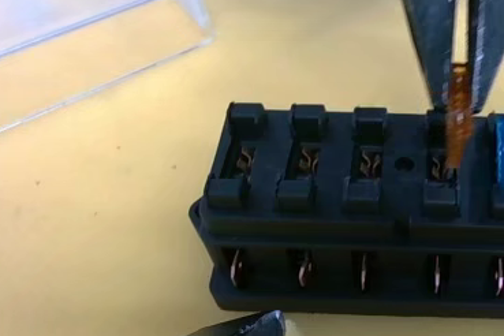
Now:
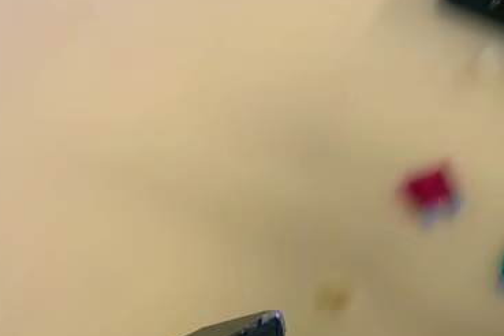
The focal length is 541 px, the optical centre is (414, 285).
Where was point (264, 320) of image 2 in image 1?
on the gripper
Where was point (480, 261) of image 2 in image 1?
out of view
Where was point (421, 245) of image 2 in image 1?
out of view
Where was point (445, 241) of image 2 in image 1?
out of view
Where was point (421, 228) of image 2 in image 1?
out of view
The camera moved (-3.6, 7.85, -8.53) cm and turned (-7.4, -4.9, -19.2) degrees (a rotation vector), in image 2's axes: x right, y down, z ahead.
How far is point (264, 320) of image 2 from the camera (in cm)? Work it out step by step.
Same point in image 1: it moves with the camera, so can't triangulate
Depth by eye ~ 9.3 cm
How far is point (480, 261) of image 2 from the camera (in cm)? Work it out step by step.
Same point in image 1: out of view, so can't triangulate
Depth by eye ~ 18.5 cm
